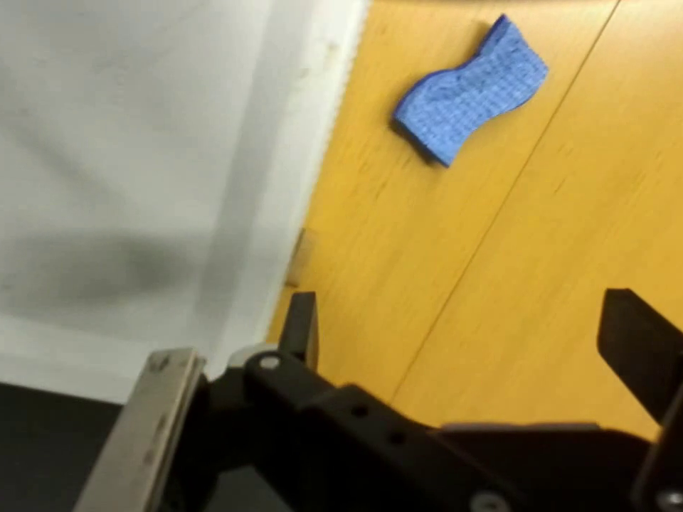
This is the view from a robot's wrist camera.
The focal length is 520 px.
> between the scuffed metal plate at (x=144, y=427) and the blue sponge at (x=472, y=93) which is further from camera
The blue sponge
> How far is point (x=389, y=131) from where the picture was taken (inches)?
Approximately 16.7 in
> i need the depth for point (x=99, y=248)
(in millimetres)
Approximately 285 mm
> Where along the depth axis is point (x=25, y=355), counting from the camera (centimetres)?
Approximately 30.9 cm
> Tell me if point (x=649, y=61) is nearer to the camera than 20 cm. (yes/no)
No
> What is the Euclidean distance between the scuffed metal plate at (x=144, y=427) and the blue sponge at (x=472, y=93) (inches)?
Approximately 14.9 in
